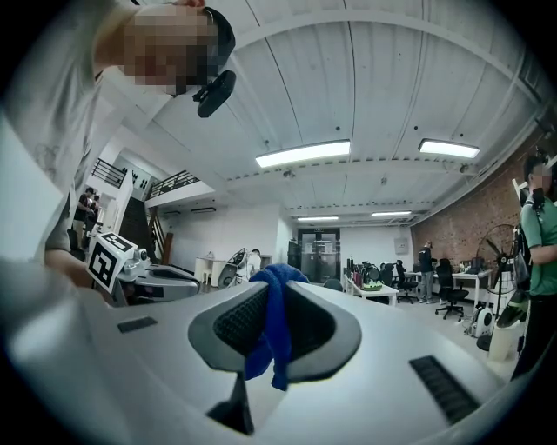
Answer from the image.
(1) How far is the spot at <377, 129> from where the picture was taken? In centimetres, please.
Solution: Roughly 133.3 cm
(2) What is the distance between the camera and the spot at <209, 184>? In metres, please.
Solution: Roughly 2.720 m
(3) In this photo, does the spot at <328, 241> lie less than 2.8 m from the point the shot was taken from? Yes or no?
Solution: No
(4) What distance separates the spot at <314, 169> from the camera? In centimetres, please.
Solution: Roughly 225.0 cm
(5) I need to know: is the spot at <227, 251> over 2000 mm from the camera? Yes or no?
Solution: Yes
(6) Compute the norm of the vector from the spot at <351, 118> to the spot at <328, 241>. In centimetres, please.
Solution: Roughly 440.3 cm
